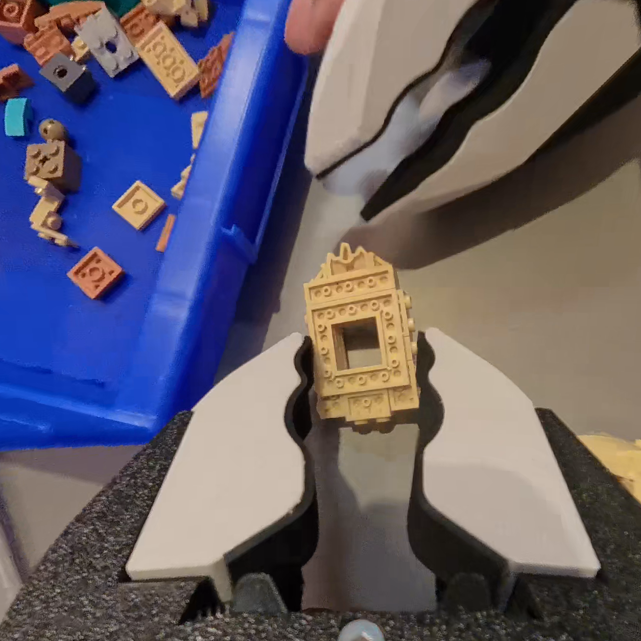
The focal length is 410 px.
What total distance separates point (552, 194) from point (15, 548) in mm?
253

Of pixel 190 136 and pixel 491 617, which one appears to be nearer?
pixel 491 617

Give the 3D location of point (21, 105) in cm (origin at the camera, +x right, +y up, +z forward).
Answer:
(-12.9, 9.1, 21.0)

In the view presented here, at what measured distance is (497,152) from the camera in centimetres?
13.0

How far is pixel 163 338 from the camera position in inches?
4.75

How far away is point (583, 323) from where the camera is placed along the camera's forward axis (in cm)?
15.0

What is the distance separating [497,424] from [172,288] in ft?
0.311

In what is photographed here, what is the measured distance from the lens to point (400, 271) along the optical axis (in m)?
0.169

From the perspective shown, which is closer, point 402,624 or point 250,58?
point 402,624

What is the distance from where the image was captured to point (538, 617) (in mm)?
49

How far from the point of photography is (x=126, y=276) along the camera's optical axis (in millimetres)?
185

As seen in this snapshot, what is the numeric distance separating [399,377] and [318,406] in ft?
0.101

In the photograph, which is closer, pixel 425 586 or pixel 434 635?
pixel 434 635

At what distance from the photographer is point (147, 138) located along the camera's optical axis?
0.664ft

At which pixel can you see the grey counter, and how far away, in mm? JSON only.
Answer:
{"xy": [564, 354], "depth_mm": 148}

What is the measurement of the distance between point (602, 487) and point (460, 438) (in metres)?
0.027

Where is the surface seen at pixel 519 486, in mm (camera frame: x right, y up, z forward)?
(36, -30, 68)

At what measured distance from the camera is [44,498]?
0.165 meters
